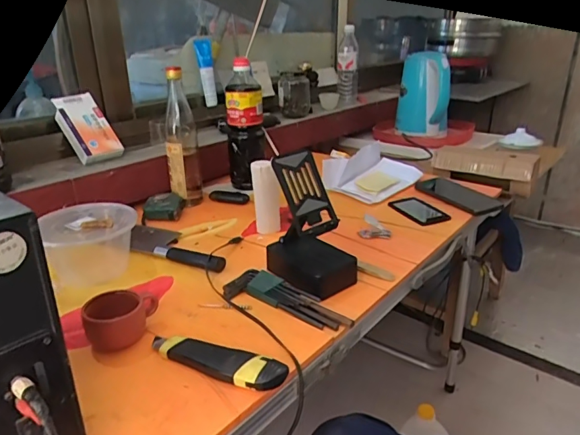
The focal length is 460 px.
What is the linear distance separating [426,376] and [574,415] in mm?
328

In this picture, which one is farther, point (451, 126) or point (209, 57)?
point (451, 126)

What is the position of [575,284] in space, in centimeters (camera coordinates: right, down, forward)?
(95.0, 22.3, 151.7)

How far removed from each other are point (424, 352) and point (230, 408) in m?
0.881

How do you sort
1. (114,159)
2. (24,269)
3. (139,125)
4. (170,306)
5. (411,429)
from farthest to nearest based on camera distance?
(139,125), (114,159), (411,429), (170,306), (24,269)

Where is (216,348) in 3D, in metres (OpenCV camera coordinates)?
(-0.078, 0.139, 0.483)

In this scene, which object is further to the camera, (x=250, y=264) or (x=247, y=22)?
(x=247, y=22)

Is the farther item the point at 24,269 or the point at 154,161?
the point at 154,161

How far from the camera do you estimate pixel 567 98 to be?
53.94 inches

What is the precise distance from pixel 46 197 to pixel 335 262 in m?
0.492

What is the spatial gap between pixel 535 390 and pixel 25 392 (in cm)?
117.9

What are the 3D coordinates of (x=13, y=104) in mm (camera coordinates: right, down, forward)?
(-543, -221, 893)

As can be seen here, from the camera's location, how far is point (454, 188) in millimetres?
879

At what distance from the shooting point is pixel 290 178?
60.1 centimetres

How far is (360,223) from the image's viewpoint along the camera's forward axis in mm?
771

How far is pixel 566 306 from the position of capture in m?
1.450

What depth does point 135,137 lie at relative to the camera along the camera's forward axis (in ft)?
3.271

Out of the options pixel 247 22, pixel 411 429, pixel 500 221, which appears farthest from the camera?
pixel 247 22

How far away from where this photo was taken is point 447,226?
0.753m

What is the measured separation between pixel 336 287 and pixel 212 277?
0.589 ft

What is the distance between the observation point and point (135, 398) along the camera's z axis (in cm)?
43.7

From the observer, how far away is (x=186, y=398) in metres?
0.441

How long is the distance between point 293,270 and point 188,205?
1.214 feet
